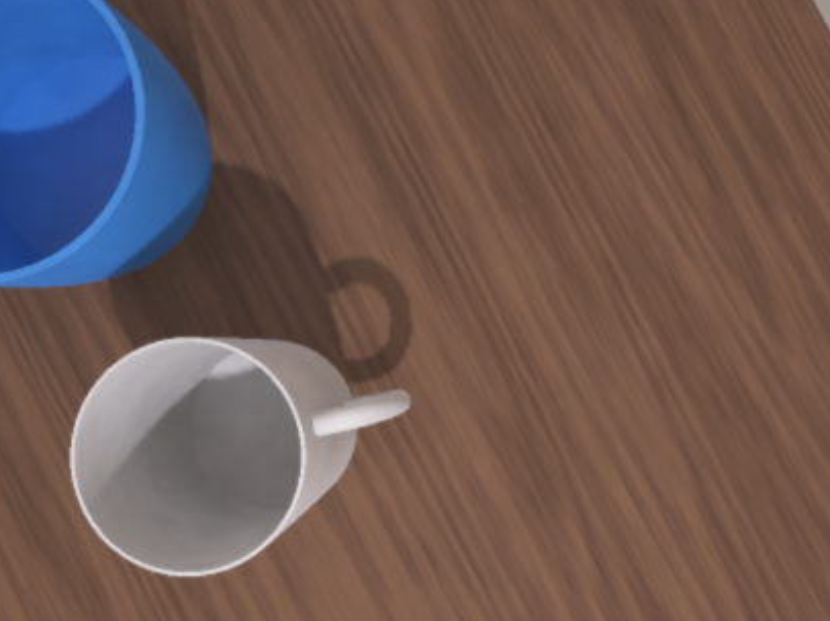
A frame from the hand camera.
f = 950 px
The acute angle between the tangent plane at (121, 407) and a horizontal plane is 89°.
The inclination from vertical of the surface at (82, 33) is 9°.
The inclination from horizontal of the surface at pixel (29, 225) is 1°.
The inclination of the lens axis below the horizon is 83°.
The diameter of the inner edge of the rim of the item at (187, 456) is 3.5 inches.
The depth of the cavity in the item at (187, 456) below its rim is 4.7 inches.
